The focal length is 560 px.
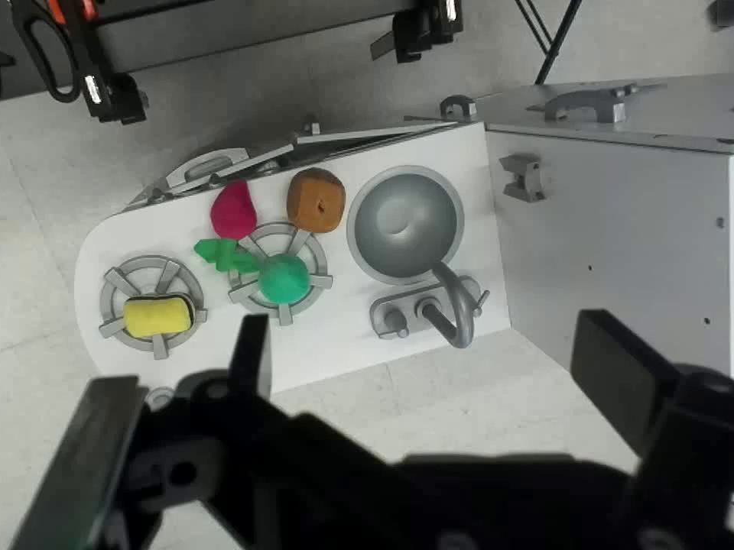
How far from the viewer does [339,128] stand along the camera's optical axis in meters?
1.173

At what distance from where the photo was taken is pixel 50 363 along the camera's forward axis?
115.6cm

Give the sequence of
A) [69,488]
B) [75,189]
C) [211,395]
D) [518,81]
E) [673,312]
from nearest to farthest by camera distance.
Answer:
[69,488] → [211,395] → [673,312] → [75,189] → [518,81]

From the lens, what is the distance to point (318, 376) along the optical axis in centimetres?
79.5

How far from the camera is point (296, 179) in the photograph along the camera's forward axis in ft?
2.300

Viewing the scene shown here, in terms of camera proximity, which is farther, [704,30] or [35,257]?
[704,30]

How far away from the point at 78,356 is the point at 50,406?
0.439 feet

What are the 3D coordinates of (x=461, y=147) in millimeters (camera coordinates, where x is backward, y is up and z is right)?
(-748, 168, 123)

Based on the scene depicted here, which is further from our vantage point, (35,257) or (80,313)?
(35,257)

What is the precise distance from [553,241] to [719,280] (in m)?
0.231

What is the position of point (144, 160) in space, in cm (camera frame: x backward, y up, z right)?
(-109.3, 23.0, -44.4)

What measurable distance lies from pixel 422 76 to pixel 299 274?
2.238 ft

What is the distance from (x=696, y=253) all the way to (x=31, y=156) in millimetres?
1095

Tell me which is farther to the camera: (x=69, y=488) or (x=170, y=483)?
(x=170, y=483)

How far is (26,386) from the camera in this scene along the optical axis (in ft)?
3.794

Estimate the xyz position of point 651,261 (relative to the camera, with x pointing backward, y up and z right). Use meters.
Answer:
(-0.523, 0.012, 0.254)

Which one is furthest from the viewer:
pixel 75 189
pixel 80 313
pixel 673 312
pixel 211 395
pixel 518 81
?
pixel 518 81

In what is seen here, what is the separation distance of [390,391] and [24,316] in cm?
82.4

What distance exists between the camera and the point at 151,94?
3.498 ft

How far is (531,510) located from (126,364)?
0.736 metres

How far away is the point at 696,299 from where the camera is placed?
48.6cm

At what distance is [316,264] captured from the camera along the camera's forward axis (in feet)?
2.440

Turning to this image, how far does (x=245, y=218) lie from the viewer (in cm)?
67.7
